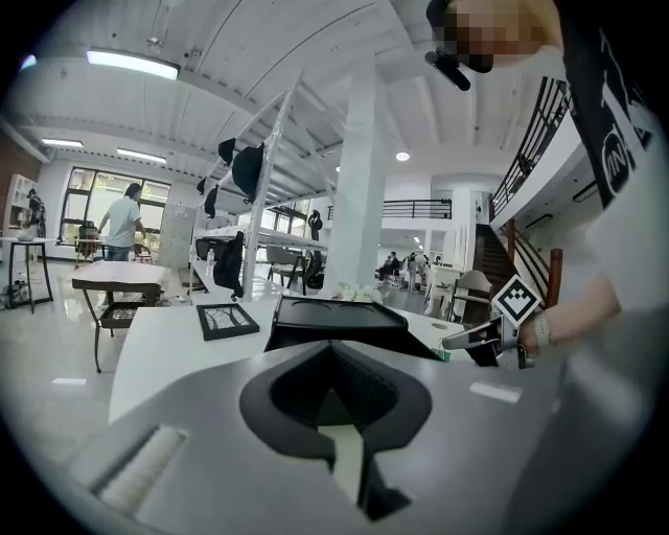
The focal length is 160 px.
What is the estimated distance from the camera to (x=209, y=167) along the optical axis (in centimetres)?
318.6

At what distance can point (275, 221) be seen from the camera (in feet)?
17.89

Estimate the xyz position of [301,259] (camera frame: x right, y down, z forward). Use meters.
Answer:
(-0.321, -0.063, 1.765)

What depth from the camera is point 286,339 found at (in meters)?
0.23

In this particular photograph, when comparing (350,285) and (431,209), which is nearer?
(350,285)

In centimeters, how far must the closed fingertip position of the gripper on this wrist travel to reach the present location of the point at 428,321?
57.1

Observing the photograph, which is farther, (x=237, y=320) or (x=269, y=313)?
(x=269, y=313)

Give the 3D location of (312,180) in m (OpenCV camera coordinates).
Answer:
(-0.123, -0.586, 1.006)

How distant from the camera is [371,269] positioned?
0.93 meters

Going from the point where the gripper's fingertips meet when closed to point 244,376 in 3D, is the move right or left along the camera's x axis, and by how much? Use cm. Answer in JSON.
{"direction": "left", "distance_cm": 4.7}

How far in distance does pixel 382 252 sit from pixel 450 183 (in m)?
4.04

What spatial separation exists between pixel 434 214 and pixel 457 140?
2.92 meters

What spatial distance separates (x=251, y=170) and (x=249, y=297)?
20.73 inches

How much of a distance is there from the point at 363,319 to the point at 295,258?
57.86 inches

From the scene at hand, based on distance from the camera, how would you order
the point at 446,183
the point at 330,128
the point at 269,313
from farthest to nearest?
the point at 446,183 > the point at 330,128 > the point at 269,313

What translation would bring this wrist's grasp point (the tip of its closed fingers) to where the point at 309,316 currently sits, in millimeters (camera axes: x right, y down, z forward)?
(-44, 39, 166)

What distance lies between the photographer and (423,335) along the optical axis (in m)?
0.39

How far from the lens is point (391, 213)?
6.22 m

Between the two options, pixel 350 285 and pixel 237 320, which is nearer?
pixel 237 320

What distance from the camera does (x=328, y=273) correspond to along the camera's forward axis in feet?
2.96

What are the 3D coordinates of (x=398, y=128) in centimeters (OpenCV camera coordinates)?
(227.2, -454.1, 398.7)

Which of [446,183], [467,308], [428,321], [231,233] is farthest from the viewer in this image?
[446,183]

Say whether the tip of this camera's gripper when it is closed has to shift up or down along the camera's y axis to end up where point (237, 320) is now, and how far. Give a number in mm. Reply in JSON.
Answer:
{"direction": "down", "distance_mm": 73}

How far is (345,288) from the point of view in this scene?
0.59 meters

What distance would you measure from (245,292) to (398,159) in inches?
276.85

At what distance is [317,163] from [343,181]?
185 mm

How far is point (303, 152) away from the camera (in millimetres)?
1266
